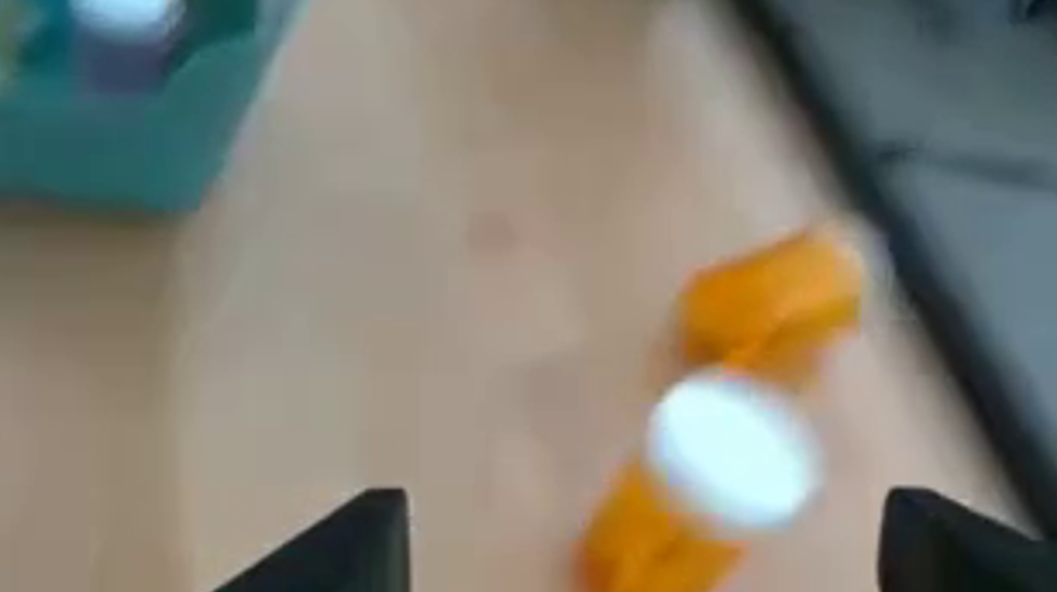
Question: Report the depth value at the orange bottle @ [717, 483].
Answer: 27.1 cm

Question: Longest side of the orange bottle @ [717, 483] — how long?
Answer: 7.7 cm

